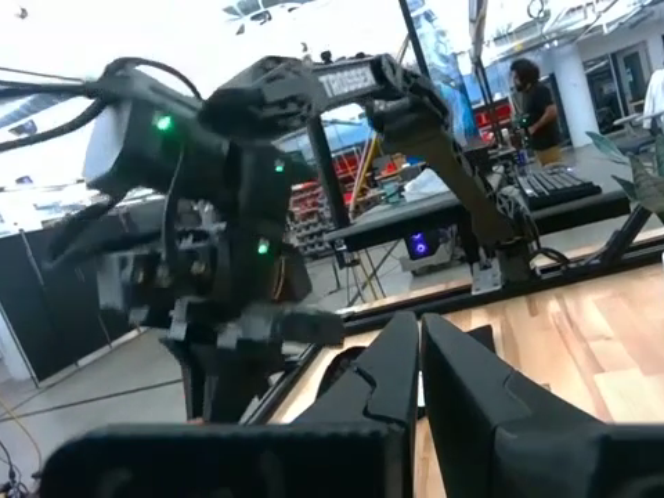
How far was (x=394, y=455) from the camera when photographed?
3.5 centimetres

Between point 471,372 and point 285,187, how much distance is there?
10.44 inches

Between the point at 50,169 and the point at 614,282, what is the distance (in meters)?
5.555

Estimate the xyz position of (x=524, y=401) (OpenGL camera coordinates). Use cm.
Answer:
(2.7, -2.2, -6.1)

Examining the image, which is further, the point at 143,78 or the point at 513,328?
the point at 513,328

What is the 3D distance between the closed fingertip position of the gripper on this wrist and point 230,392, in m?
0.219

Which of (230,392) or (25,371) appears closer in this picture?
(230,392)

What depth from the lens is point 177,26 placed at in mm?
4240

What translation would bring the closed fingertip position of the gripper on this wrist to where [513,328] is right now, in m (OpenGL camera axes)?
(0.245, -0.097, -0.523)

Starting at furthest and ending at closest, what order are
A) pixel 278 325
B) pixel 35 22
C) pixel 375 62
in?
pixel 35 22 → pixel 375 62 → pixel 278 325

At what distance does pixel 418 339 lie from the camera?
88 millimetres

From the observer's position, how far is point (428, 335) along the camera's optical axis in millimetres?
90

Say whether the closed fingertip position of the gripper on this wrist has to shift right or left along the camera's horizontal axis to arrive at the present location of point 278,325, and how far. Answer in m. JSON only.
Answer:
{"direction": "left", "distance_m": 0.052}

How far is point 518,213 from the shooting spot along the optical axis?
2.285 ft

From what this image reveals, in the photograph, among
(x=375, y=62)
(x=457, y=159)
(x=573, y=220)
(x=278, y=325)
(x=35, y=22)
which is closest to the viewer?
(x=278, y=325)

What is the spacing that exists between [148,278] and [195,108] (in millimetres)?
108

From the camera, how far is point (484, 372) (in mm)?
71

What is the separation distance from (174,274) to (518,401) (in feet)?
0.815

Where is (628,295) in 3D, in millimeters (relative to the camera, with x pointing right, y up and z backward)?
(420, -66, -591)

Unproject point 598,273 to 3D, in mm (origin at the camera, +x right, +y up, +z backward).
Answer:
(443, -40, -701)

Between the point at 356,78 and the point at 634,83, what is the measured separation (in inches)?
188.18

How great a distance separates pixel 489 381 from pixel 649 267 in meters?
0.751

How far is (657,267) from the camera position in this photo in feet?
2.105

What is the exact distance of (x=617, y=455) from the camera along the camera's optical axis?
0.108 ft

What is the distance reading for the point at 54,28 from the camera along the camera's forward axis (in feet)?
12.923

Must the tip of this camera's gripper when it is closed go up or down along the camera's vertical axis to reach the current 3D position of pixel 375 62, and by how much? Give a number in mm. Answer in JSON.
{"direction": "up", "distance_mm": 217}

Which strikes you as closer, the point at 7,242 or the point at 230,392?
the point at 230,392
